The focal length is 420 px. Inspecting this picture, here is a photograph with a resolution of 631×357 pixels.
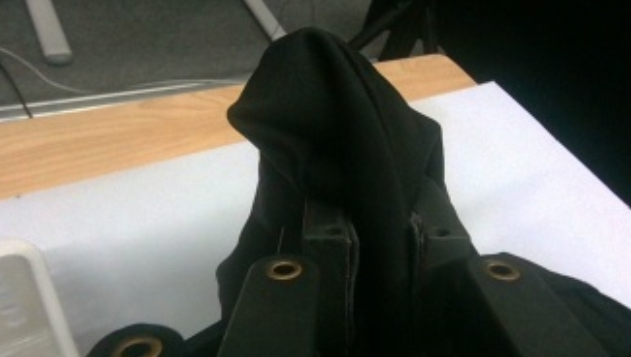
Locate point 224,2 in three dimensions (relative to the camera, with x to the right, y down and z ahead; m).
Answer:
(-0.356, -0.688, 1.679)

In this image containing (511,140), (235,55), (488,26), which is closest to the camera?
(511,140)

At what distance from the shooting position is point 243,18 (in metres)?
1.65

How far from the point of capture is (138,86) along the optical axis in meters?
1.28

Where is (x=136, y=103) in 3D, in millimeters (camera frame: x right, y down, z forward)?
(-178, -74, 427)

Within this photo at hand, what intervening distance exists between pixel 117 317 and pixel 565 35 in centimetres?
115.9

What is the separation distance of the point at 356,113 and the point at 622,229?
53.4cm

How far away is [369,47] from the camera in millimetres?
1667

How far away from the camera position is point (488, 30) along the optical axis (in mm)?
1279

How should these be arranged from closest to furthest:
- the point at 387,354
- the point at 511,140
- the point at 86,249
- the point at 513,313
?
the point at 513,313 < the point at 387,354 < the point at 86,249 < the point at 511,140

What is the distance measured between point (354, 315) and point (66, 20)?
63.08 inches

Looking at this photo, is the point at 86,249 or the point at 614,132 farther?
the point at 614,132

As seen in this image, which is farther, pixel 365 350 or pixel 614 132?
pixel 614 132

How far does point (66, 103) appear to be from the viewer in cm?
116.5

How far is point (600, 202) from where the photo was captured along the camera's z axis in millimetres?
505

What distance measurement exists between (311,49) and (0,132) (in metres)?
0.38

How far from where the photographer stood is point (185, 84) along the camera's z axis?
4.390 feet

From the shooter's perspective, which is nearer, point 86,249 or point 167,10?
point 86,249

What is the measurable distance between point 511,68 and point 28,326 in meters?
1.27

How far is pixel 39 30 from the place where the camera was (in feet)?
4.17

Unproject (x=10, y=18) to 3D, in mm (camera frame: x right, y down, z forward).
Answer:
(-927, -487, 1317)

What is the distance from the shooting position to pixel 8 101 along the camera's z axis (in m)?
1.12

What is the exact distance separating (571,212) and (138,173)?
462mm
